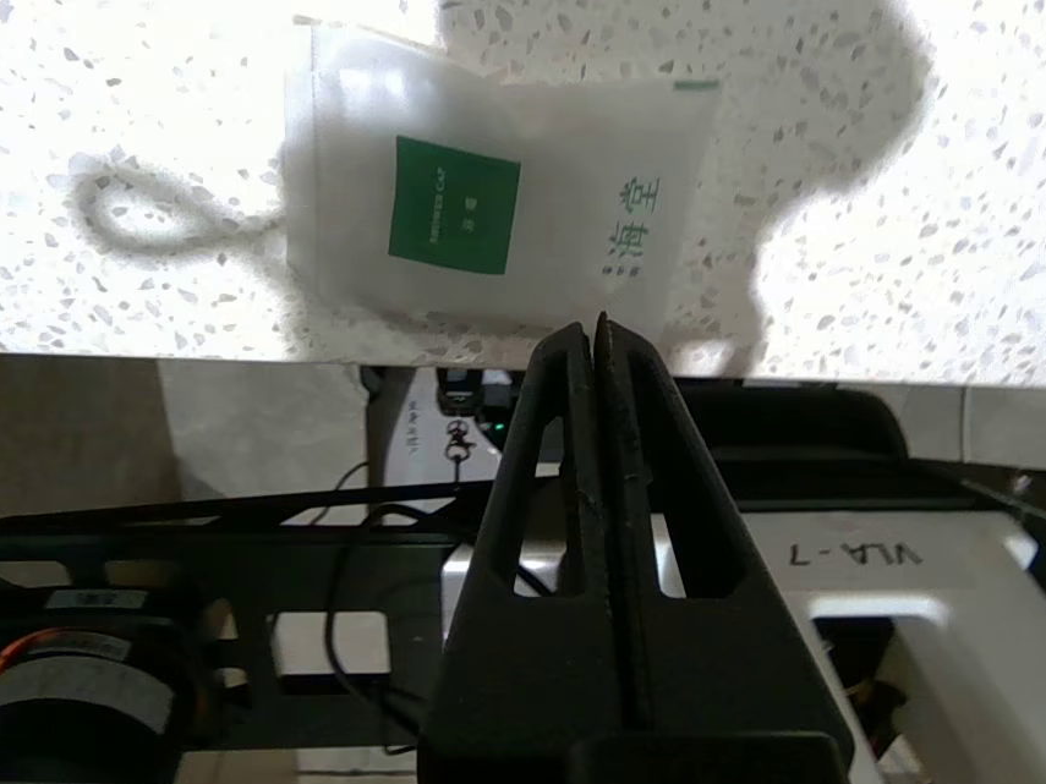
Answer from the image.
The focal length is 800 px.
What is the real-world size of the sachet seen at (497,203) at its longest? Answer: 9.6cm
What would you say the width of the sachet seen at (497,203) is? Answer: 5.6cm
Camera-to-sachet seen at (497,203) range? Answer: 17.8cm
